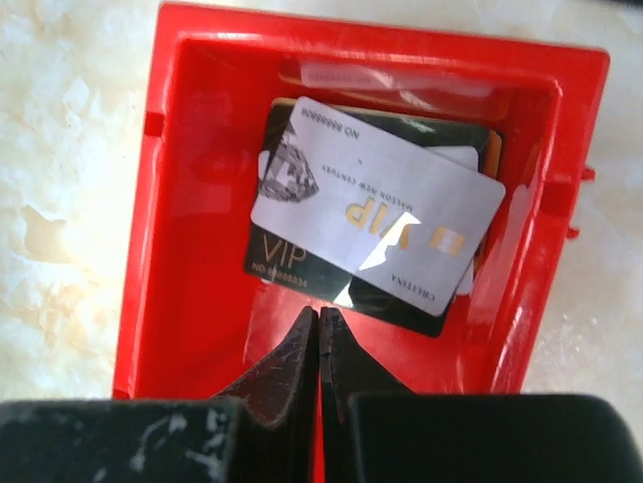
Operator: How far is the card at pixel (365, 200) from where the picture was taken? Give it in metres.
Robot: 0.171m
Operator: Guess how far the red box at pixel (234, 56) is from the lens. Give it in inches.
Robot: 5.2in
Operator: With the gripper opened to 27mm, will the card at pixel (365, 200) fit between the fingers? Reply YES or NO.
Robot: NO
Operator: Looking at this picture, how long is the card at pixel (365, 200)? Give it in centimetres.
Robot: 8.5cm
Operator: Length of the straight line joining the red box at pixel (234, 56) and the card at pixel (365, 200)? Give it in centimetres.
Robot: 6.8cm
